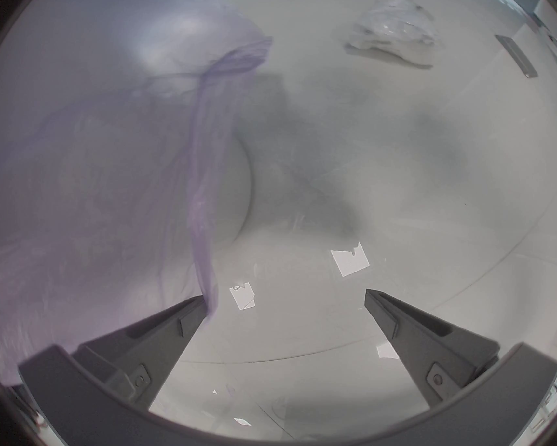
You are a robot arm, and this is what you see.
Question: Say the depth of the spot at pixel (271, 110). Give it in metres.
Answer: About 0.175 m.

Question: Measure the straight-line distance from the spot at pixel (193, 262) to the spot at pixel (271, 110). Give it in metres.
Answer: About 0.213 m.

Question: The spot at pixel (271, 344) closer than 0.08 m to the lens?
Answer: No.

Question: Which is nearer to us in this shot, the spot at pixel (188, 283) or the spot at pixel (329, 223)?
Answer: The spot at pixel (329, 223).

Question: So how far is the spot at pixel (188, 283) from the spot at pixel (329, 223)? Give it in metres.
Answer: About 0.198 m.

Question: Is the spot at pixel (209, 84) out past 0.13 m from the camera?
Answer: Yes.

Question: Looking at this photo, what's the depth of the spot at pixel (294, 293)? Give it in metres.
Answer: About 0.182 m.

Question: Estimate how far from the lens the spot at pixel (193, 262) is. Give it in metres.
Answer: About 0.207 m.

